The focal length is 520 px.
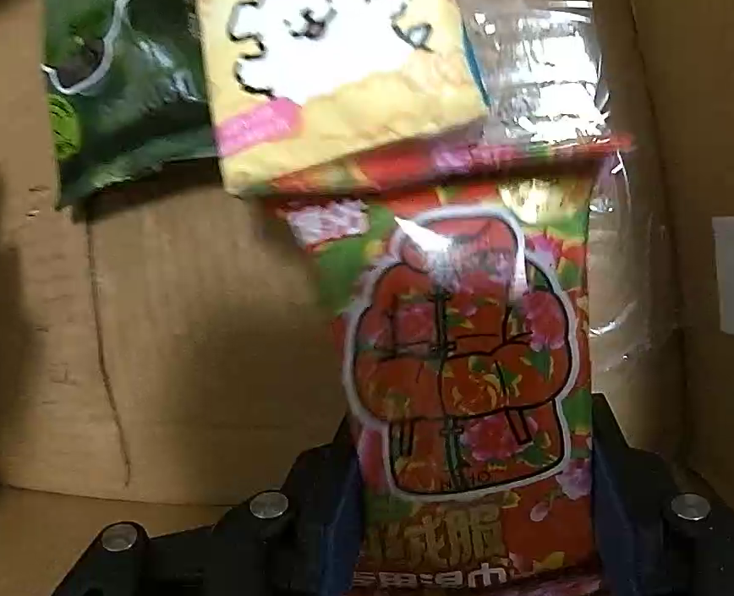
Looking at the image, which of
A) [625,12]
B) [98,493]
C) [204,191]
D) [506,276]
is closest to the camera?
[506,276]

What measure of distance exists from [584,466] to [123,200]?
6.43 inches

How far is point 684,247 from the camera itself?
122 mm

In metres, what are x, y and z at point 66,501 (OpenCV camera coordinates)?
(-0.134, 0.086, 0.184)

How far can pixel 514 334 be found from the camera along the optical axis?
3.36 inches

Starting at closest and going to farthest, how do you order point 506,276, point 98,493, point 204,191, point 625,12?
point 506,276, point 625,12, point 204,191, point 98,493

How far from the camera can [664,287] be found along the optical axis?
0.13m

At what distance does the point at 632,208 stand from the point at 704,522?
0.320 feet

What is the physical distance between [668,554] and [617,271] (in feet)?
0.31

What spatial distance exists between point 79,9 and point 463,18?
0.12 meters

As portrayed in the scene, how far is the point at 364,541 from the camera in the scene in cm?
9.4

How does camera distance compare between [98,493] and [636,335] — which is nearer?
[636,335]

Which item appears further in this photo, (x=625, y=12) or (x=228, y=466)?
(x=228, y=466)

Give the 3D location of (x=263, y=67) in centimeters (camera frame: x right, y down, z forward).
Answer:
(-2.4, -4.7, 10.1)

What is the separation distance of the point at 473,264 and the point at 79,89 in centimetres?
12.5

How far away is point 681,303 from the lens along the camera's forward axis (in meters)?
0.13

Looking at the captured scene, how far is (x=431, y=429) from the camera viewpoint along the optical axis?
8.8 centimetres

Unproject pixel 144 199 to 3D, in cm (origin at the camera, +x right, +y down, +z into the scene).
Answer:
(-7.8, -3.2, 16.6)

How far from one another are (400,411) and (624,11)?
0.429ft

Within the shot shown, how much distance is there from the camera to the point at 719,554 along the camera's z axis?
54mm

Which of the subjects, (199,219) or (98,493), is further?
(98,493)

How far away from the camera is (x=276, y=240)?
0.16 m

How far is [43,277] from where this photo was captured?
17.8 cm
